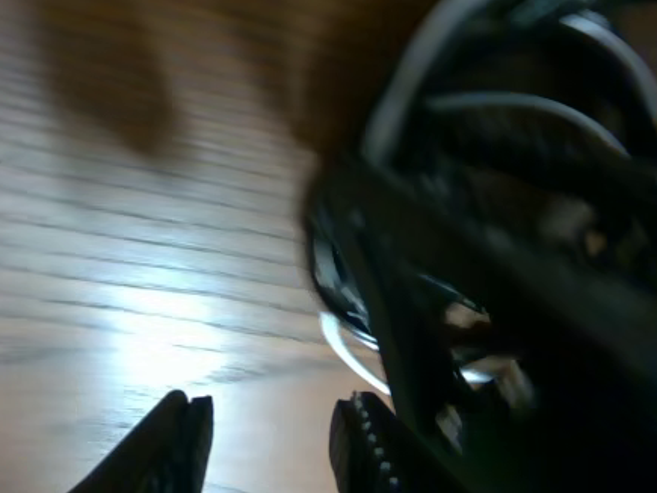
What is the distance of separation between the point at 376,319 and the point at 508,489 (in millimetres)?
39

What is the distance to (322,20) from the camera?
123 mm

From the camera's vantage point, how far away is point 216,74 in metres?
0.119

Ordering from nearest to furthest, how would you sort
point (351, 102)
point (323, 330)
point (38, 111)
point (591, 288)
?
point (591, 288) < point (38, 111) < point (351, 102) < point (323, 330)

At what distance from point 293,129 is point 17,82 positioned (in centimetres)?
6.8

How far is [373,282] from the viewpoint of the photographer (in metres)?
0.108

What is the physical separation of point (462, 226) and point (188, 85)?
0.075m

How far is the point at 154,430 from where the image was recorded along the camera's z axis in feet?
0.239

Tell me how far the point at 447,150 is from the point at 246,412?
0.358ft

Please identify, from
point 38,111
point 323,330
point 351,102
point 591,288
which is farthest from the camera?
point 323,330

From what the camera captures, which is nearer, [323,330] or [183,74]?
[183,74]

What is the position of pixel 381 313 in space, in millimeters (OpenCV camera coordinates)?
(11, 14, 107)

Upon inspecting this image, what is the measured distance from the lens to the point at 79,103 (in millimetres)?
111

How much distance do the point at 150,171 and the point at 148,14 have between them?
0.037m

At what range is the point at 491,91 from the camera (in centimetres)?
14.4

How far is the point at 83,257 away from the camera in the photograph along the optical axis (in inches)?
4.99

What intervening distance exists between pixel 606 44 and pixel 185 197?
127mm

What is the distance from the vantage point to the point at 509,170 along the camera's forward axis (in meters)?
0.120

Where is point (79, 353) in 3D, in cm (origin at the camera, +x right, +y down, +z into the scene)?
(-7.4, 3.2, 13.8)

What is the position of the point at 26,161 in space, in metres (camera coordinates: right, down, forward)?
(-0.074, -0.021, 0.112)

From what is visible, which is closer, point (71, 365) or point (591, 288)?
point (591, 288)

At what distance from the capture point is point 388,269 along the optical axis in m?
0.109

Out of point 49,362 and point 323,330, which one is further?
point 323,330
